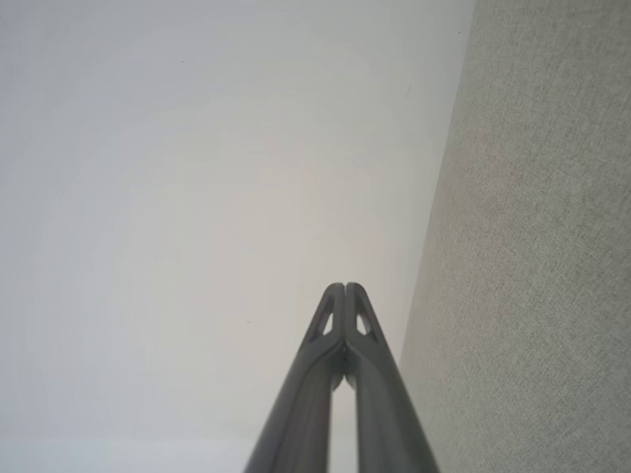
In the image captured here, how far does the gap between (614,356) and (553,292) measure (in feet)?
0.139

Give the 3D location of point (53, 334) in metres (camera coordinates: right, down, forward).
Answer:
(-0.518, 0.195, 0.671)

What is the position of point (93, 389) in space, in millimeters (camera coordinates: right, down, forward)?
(-494, 341, 750)

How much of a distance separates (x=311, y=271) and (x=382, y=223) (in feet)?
0.555

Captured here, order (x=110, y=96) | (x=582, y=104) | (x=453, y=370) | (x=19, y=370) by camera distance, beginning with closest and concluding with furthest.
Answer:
(x=582, y=104) → (x=453, y=370) → (x=110, y=96) → (x=19, y=370)

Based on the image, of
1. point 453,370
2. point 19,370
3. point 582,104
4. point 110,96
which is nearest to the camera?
point 582,104

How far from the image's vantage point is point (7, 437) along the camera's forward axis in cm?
80.2

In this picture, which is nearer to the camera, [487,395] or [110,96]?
[487,395]

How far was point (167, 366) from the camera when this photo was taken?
0.729 meters

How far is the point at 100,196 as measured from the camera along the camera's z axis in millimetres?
549

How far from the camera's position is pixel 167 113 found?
498 millimetres

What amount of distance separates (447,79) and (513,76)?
32.2 centimetres

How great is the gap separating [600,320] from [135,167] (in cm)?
58.9

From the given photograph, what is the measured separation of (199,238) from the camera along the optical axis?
1.965ft

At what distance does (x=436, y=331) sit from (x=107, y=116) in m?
0.538

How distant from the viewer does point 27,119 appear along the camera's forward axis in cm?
48.6

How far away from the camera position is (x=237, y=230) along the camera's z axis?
592 mm

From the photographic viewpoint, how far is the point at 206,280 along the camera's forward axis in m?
0.633

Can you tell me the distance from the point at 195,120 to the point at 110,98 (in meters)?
0.117

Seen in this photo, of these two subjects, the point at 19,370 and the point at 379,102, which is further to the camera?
the point at 19,370

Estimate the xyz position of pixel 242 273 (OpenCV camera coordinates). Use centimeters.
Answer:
(-13.7, 7.0, 62.6)

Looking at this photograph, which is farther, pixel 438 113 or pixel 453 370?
pixel 438 113

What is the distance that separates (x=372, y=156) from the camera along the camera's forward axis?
562mm
